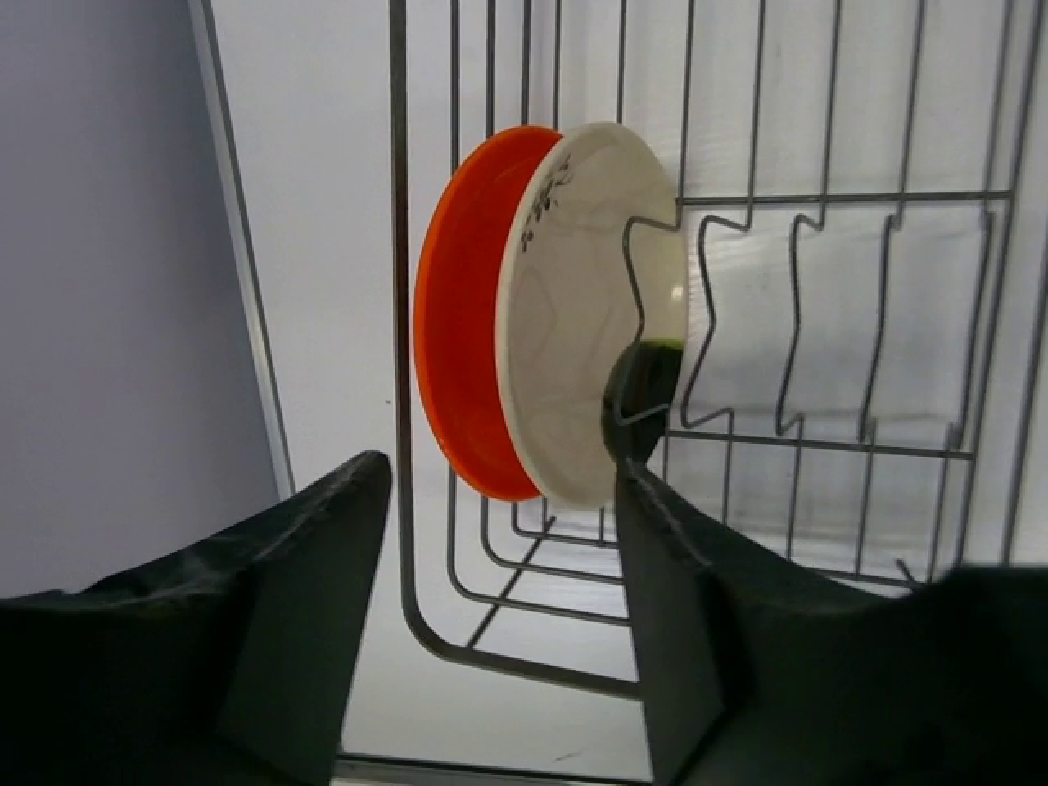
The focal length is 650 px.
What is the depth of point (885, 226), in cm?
28.8
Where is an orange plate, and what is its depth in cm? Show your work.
Pixel: (460, 262)
Endpoints: (469, 483), (493, 136)
Apparent size = √((493 − 469)² + (483 − 136)²) = 348 px
Actual size ≈ 12.0 cm
Distance from the camera = focal length × actual size ÷ apparent size = 650 × 12.0 ÷ 348 = 22.4 cm
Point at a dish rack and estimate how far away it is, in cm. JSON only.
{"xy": [780, 429], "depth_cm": 31.3}
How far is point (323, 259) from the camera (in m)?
0.377
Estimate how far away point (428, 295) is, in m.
0.208
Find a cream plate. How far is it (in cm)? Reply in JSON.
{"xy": [565, 307], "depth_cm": 23.3}
